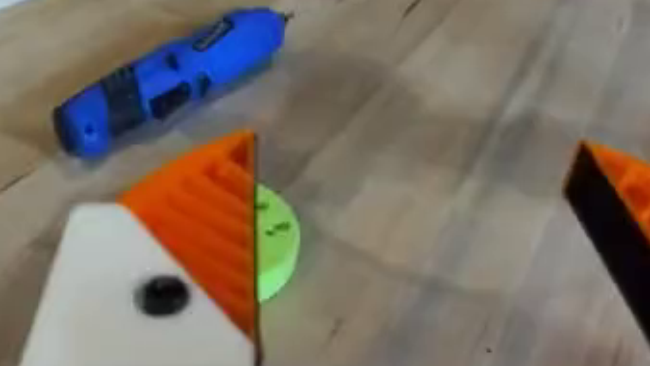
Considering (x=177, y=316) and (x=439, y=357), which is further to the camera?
(x=439, y=357)

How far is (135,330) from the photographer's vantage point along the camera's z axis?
4.35 inches

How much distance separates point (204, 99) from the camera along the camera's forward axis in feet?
1.694

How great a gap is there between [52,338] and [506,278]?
344mm

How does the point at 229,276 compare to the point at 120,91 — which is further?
the point at 120,91

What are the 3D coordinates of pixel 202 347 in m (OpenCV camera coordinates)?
(-0.019, 0.025, 0.108)

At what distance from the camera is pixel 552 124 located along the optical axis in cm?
54.9

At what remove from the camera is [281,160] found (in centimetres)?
47.2

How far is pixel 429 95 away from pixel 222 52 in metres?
0.169

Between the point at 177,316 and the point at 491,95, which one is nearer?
the point at 177,316

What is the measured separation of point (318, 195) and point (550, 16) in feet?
1.232

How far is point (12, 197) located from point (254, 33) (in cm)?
21.4

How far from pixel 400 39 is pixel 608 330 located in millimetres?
316

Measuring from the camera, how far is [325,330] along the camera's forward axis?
372 millimetres

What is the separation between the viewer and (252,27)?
521 millimetres

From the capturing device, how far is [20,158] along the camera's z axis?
43.7 centimetres

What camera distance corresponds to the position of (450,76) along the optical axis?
0.586 meters

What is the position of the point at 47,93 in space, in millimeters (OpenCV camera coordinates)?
(-204, -65, 494)

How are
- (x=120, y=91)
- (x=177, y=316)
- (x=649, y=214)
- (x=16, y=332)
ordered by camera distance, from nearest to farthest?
(x=177, y=316) < (x=649, y=214) < (x=16, y=332) < (x=120, y=91)

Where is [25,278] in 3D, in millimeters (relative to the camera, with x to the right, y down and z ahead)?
(-160, 51, 366)

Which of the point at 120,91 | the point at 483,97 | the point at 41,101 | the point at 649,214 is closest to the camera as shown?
the point at 649,214

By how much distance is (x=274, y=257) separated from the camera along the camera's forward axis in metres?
0.373

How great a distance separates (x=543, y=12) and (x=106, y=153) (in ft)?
1.517
